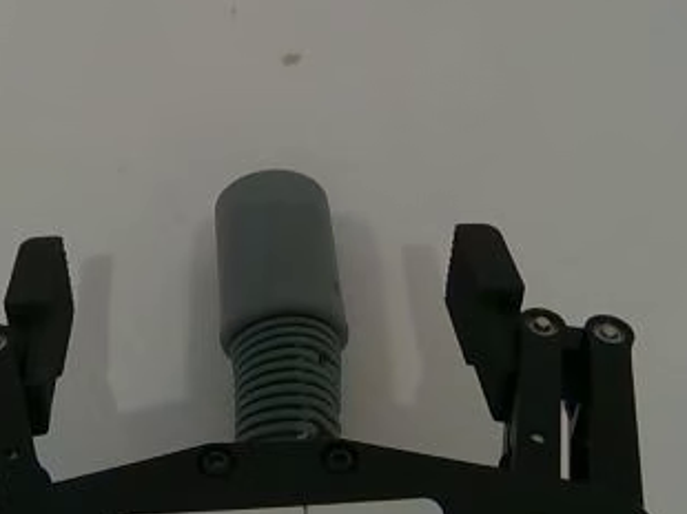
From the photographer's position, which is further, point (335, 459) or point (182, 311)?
point (182, 311)

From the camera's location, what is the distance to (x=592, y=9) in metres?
0.270

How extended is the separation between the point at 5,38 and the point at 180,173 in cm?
8.5

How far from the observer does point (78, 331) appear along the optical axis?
0.212 meters

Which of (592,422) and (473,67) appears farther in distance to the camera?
(473,67)

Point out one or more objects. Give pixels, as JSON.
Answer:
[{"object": "plain open collar", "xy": [273, 231]}]

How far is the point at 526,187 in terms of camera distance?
235 mm

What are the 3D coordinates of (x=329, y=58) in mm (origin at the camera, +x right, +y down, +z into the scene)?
(-5, -60, 260)

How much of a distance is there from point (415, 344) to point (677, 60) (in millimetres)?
119

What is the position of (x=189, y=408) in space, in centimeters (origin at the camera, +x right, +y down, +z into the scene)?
(-3.6, 3.5, 20.2)

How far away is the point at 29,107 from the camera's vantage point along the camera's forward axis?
0.250m

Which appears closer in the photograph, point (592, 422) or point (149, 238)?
point (592, 422)

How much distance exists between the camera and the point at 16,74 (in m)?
0.257

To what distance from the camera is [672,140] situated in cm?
24.3

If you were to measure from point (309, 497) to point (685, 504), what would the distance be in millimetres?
109

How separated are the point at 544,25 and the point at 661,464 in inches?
5.22

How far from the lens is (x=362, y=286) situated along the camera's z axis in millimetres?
219

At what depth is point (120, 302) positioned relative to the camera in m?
0.216
